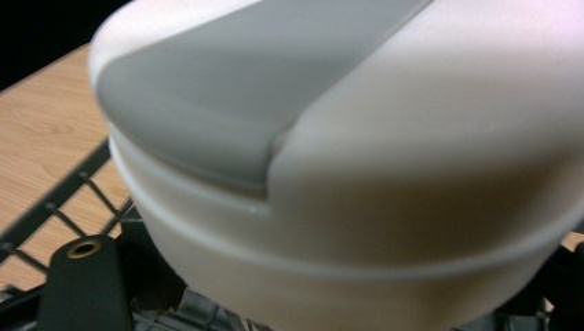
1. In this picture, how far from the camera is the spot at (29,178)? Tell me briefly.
The spot at (29,178) appears at a camera distance of 28.5 cm.
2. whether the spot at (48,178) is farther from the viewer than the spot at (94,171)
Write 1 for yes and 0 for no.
1
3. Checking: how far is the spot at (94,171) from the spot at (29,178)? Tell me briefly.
The spot at (94,171) and the spot at (29,178) sit about 20.4 cm from each other.
